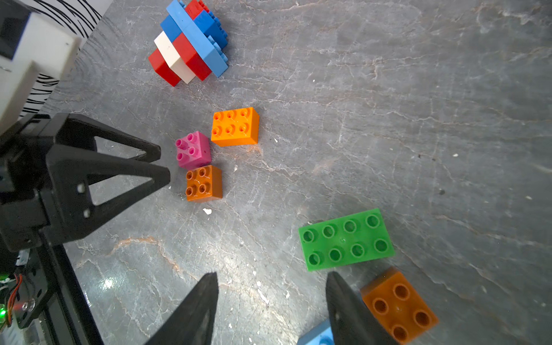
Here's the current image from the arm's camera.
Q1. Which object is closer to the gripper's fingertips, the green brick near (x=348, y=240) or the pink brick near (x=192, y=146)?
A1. the green brick

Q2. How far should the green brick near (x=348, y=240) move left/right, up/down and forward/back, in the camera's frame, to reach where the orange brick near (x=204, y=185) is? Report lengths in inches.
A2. left 4.9 inches; up 1.4 inches; forward 1.9 inches

